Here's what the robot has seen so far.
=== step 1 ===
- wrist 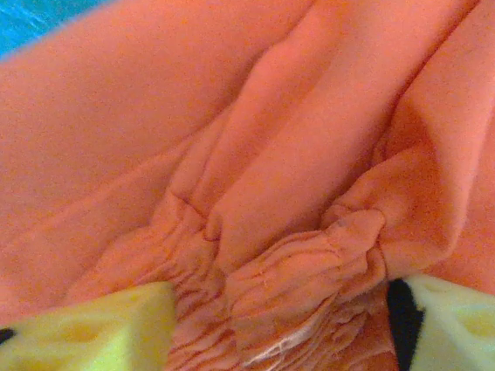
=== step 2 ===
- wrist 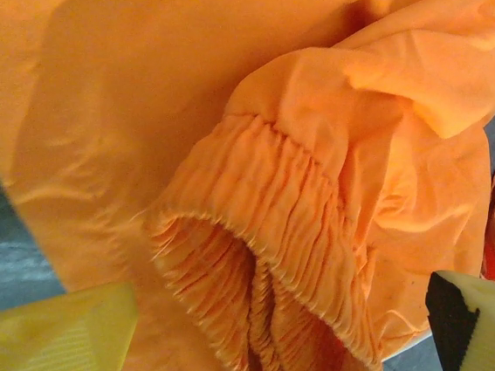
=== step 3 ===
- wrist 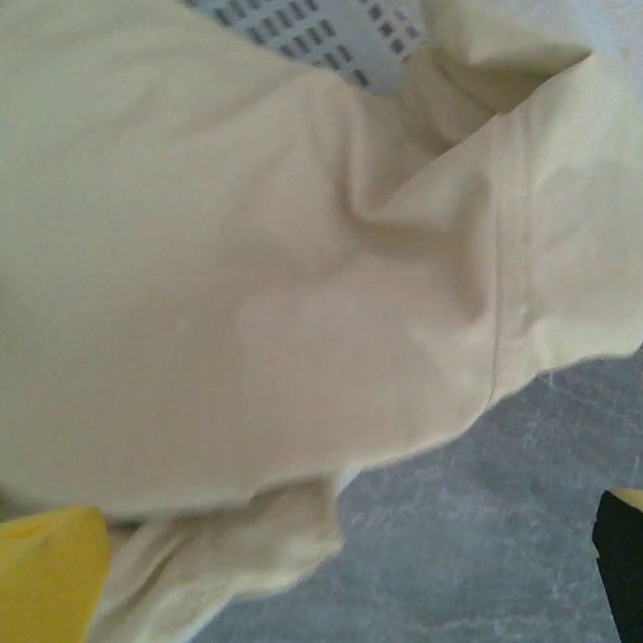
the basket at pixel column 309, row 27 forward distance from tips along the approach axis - 25.4 centimetres.
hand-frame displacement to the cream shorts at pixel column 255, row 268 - Left: 3.5 centimetres, up: 0.5 centimetres, forward: 11.6 centimetres.
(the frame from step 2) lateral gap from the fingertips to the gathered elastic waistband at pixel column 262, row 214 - Left: 0.5 centimetres.
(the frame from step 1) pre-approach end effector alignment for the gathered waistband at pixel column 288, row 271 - Right: 0.2 centimetres, up: 0.8 centimetres.
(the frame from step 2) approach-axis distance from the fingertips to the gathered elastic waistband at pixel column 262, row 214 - 1.2 centimetres.
